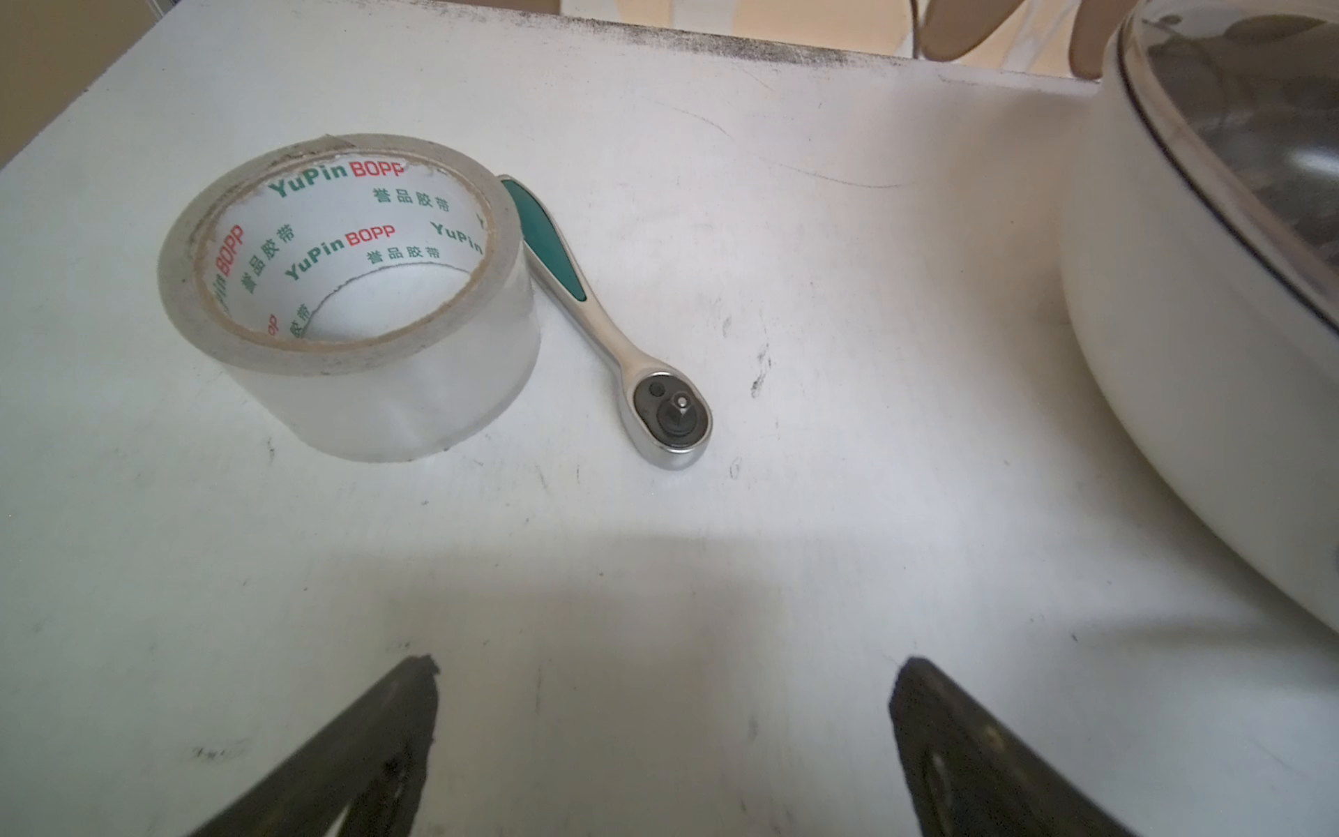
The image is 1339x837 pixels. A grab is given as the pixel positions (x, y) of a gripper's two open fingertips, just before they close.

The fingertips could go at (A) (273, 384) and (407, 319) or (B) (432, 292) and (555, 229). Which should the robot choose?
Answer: B

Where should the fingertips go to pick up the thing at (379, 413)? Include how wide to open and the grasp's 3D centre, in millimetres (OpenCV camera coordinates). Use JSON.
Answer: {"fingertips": [[451, 271], [527, 240]], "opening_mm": 31, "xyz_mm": [-68, -58, 179]}

